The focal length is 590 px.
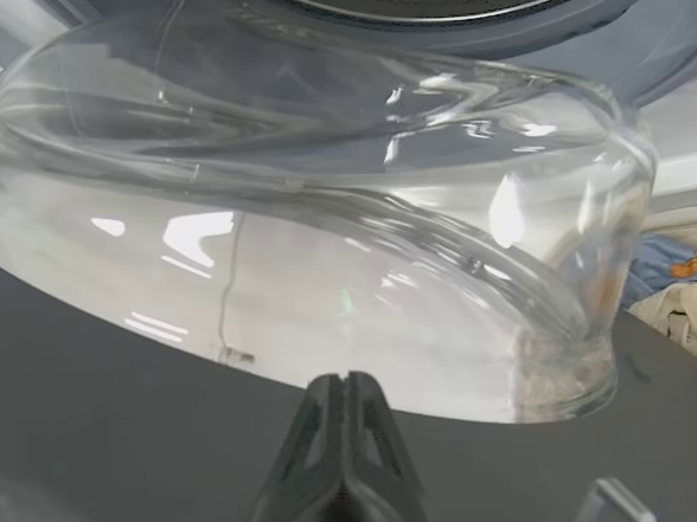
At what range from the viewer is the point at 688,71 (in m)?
0.249

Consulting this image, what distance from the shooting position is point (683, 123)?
28.6 cm

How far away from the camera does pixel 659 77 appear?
25.9 cm

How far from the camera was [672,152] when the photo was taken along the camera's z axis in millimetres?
313

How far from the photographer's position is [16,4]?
0.317 meters
